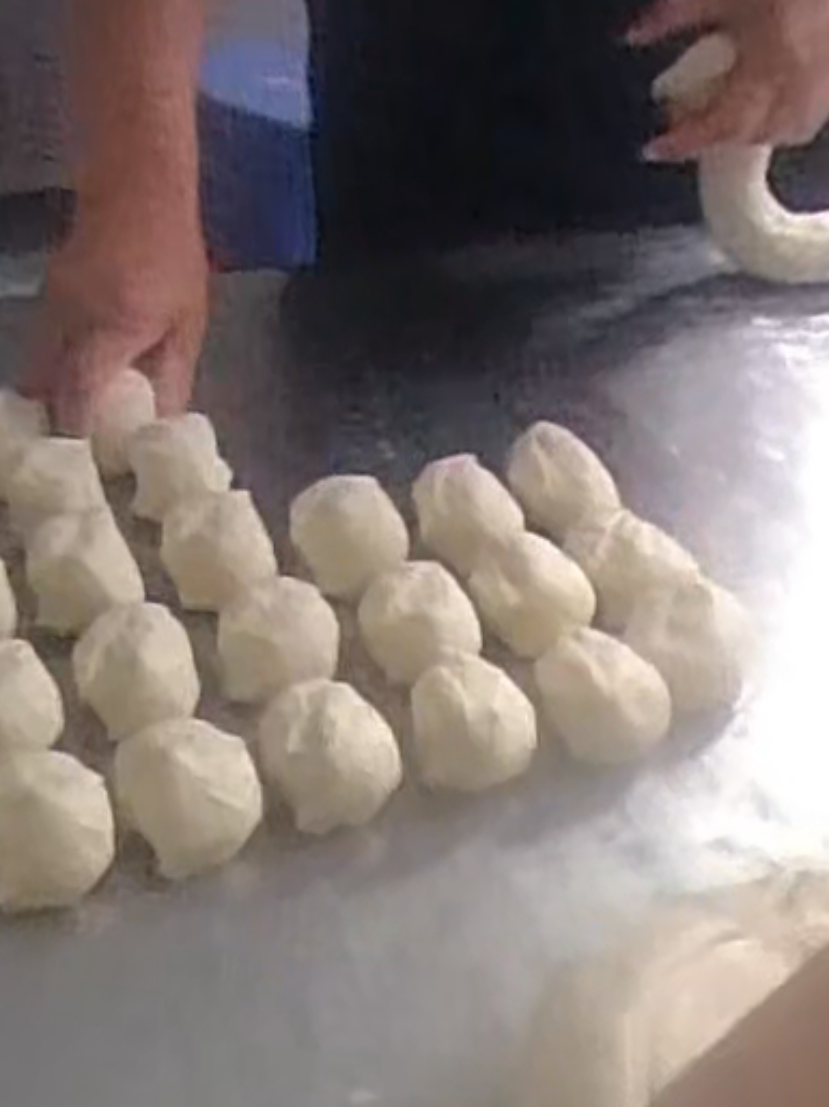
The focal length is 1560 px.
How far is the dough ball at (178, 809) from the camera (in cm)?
55.2
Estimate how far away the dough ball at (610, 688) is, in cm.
60.5
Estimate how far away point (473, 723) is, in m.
0.570
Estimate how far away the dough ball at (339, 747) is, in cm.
57.1
